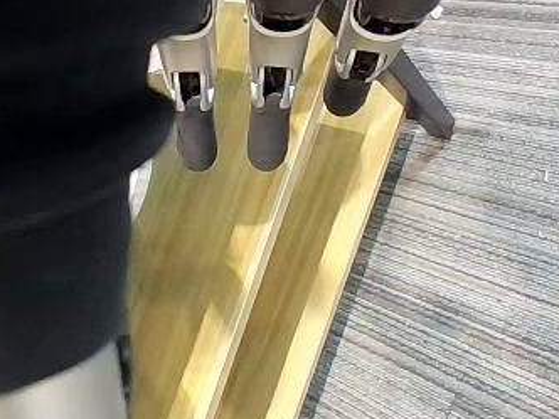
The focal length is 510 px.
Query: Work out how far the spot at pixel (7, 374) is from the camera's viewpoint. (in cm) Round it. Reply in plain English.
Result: I'd estimate 5 centimeters.
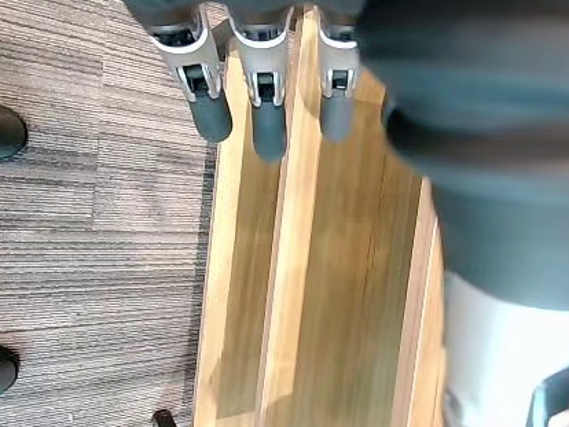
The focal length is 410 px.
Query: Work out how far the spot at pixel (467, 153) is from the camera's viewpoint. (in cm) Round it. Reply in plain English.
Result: I'd estimate 4 centimeters.
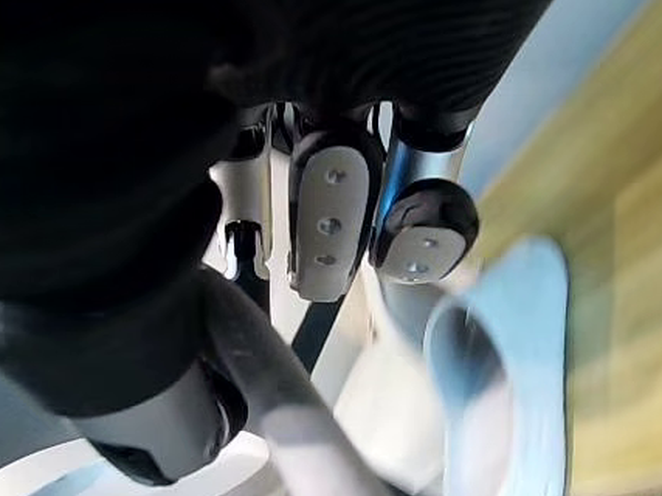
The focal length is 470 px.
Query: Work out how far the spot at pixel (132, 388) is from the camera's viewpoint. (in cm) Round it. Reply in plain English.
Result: I'd estimate 7 centimeters.
